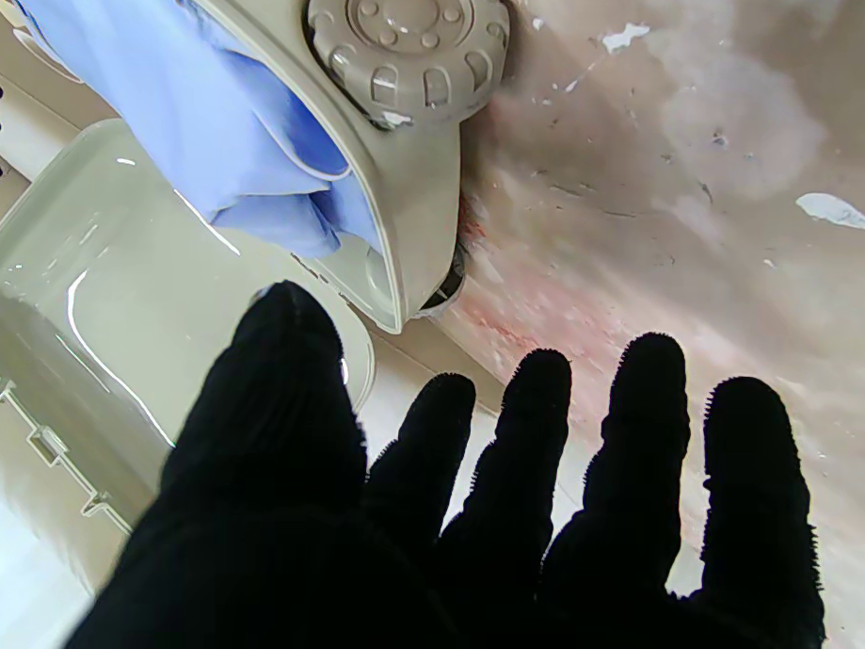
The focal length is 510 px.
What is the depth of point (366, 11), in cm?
14.2
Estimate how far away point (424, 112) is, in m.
0.14
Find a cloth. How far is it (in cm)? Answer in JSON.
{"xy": [239, 146], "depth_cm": 17.1}
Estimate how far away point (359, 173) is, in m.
0.15
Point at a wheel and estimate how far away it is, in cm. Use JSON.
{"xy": [410, 30], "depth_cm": 14.3}
